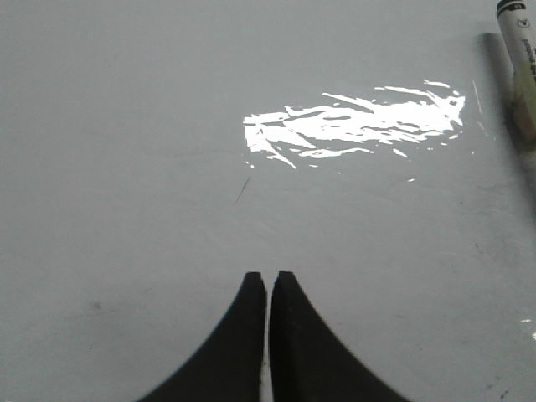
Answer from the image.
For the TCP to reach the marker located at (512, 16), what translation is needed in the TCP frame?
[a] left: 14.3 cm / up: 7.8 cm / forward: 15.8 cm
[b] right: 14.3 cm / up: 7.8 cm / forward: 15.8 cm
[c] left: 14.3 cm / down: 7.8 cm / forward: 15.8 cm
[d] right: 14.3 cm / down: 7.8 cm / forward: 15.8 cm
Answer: [b]
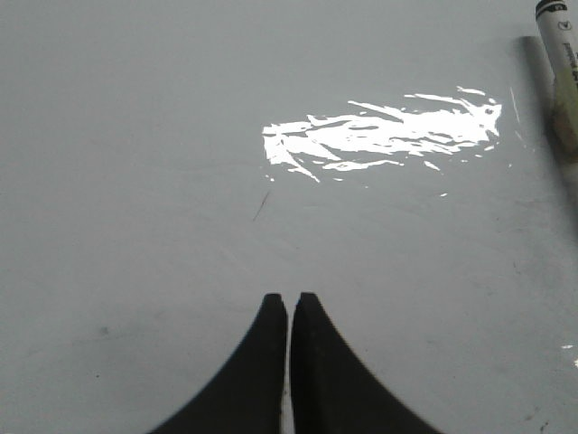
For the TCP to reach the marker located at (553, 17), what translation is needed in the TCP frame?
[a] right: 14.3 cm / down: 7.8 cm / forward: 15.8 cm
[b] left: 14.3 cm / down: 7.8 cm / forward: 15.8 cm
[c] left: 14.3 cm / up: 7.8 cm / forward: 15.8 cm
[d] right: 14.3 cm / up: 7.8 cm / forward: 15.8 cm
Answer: [d]
